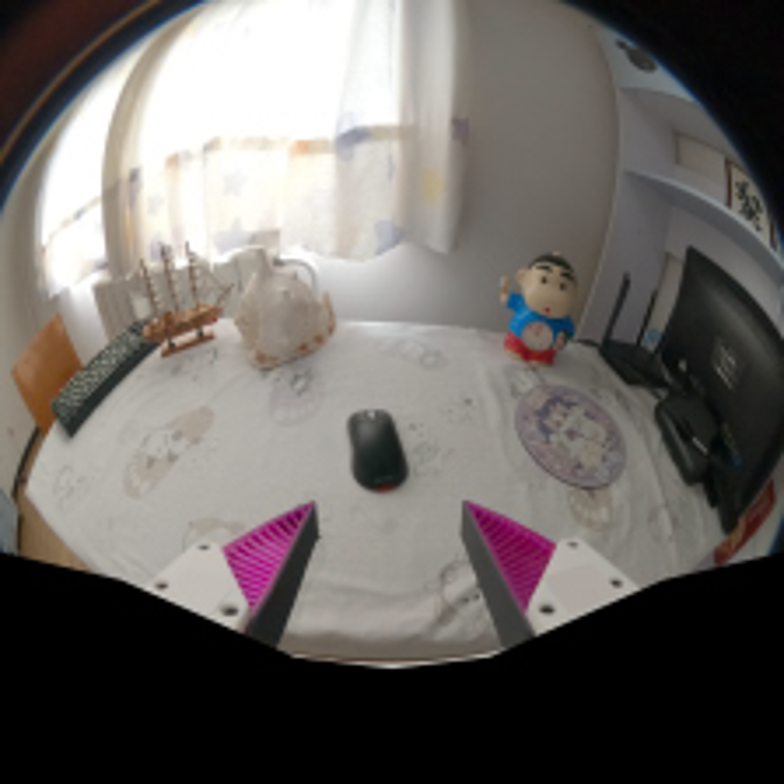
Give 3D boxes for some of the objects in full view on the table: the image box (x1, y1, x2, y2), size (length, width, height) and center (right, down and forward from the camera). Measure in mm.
1. black computer mouse: [346, 410, 410, 494], [113, 67, 25], [-23, 73, 387] mm

